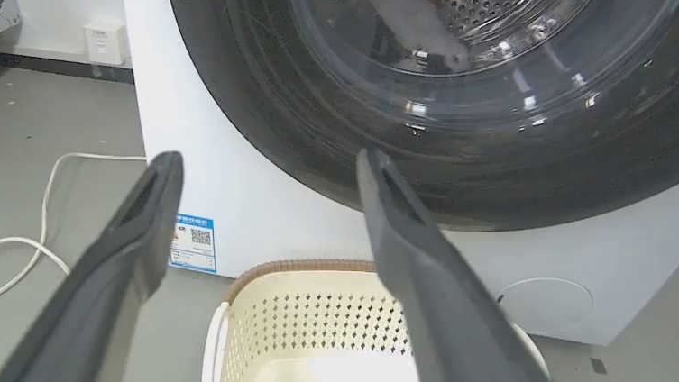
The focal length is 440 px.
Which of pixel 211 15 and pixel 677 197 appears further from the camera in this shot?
pixel 677 197

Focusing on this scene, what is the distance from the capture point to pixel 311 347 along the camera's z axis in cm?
58.8

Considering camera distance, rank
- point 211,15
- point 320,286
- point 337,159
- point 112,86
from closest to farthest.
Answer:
point 211,15 < point 337,159 < point 320,286 < point 112,86

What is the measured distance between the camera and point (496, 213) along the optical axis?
0.445 metres

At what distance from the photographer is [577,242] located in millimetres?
522

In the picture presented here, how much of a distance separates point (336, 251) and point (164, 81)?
29.4cm

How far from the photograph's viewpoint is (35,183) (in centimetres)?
76.2

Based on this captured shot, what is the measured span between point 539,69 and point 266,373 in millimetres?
462

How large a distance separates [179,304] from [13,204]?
388 mm

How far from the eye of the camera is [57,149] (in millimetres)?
840

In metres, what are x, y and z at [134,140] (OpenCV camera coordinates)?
(-0.435, -0.103, 0.883)

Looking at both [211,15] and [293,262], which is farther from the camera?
[293,262]

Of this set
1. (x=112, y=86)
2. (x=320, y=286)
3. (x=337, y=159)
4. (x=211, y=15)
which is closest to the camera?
(x=211, y=15)

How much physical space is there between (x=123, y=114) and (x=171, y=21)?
67.5cm

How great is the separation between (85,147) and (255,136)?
62.2cm

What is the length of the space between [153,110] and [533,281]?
48.4 cm

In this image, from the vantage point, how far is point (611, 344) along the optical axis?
26.93 inches

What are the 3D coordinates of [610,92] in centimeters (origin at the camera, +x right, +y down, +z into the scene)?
(22.4, -8.3, 38.6)

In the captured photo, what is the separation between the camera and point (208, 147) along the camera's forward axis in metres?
0.480

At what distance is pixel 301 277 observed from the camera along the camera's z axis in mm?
519

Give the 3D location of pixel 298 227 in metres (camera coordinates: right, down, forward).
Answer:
(-0.051, 0.045, 0.550)

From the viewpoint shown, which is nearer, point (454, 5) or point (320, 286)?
point (454, 5)

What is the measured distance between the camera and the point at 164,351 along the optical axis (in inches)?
22.47
